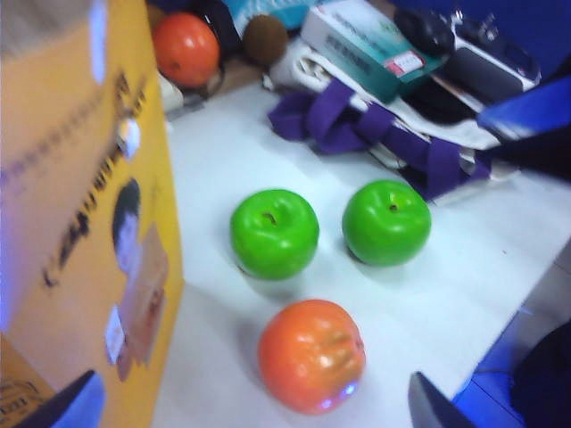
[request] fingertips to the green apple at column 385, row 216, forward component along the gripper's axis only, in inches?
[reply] Approximately 9.6 inches.
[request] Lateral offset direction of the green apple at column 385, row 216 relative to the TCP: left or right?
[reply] Right.
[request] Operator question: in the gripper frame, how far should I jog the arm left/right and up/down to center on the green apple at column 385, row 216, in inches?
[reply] Right by 3.4 inches; down by 3.6 inches.
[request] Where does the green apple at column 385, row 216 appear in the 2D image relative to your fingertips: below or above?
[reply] Above.
